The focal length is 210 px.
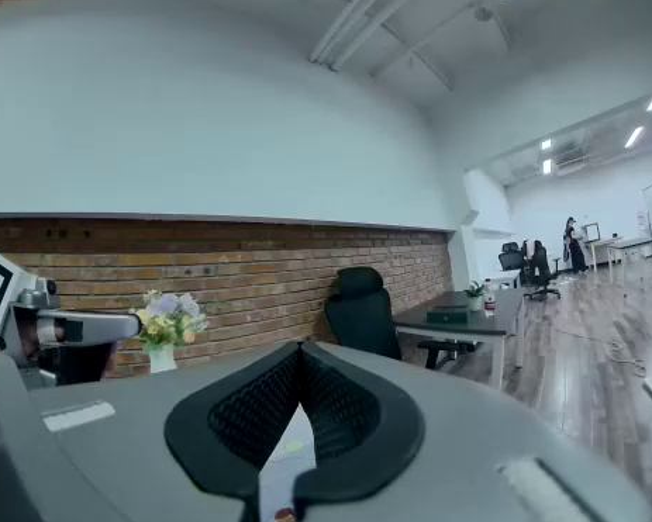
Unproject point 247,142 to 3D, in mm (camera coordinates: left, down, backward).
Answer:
(375, -574, -893)

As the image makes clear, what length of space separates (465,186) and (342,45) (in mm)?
1941

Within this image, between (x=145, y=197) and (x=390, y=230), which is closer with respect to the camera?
(x=145, y=197)

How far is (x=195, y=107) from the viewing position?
0.736 metres

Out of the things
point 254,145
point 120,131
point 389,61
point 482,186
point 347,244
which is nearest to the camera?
point 120,131

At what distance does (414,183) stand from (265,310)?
1680mm

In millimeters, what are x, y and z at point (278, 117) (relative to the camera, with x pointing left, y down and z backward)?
(255, -806, -1018)

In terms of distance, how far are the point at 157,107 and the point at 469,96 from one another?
3075 mm

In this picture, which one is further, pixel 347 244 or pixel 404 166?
pixel 404 166

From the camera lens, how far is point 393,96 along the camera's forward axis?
6.378 feet

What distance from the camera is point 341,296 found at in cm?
117.2

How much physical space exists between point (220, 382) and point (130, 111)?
1149 millimetres

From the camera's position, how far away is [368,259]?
1.511 meters

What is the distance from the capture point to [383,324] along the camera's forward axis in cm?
129.8

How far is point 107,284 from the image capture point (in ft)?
1.986

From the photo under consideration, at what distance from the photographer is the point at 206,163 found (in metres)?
0.770

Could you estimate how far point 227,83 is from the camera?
83.9cm

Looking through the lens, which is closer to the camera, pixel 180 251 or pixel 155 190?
pixel 155 190

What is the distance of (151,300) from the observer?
0.470 meters

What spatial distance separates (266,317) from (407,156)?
184.8cm

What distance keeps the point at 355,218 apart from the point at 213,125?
933 mm

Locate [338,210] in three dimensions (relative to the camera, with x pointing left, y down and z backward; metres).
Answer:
(-0.076, -0.290, -1.203)

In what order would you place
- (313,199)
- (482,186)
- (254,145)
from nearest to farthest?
(254,145) < (313,199) < (482,186)
